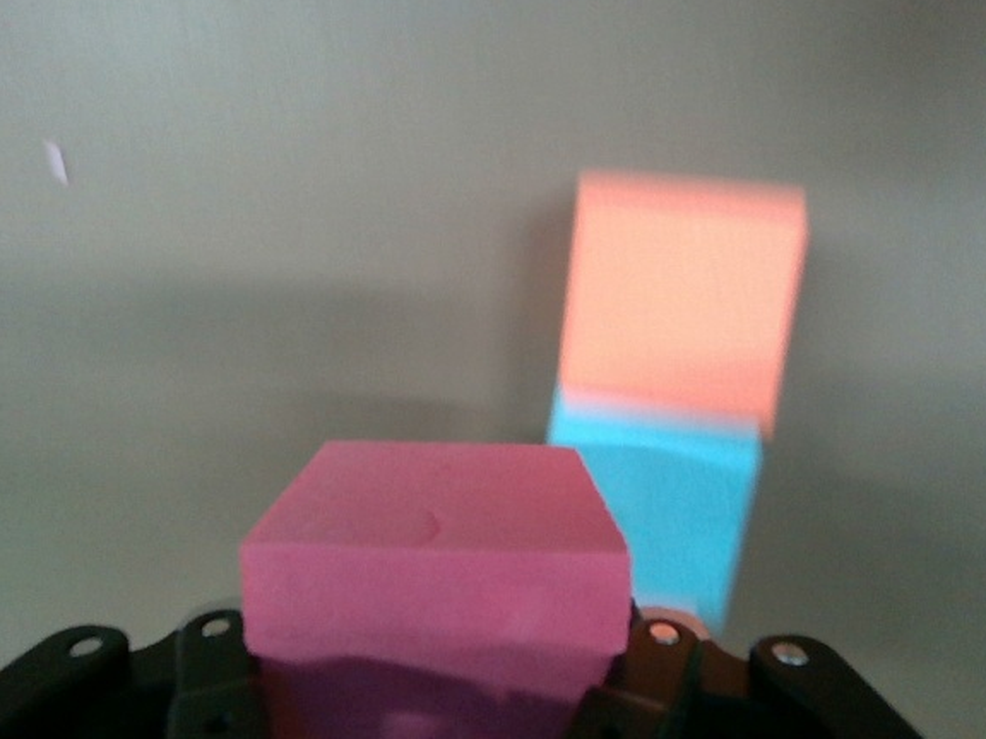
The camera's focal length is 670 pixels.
Question: Which has the lower depth value, the orange block @ (685, 264) or the pink block @ (439, 585)? Use a full sentence.
Answer: The nearer to the camera, of the orange block @ (685, 264) and the pink block @ (439, 585), is the pink block.

Question: Work out how far the light blue block @ (673, 481) is from the orange block @ (685, 264). (in centimeters) Use a full sentence.
Answer: The vector from the light blue block @ (673, 481) to the orange block @ (685, 264) has a length of 6.1 cm.

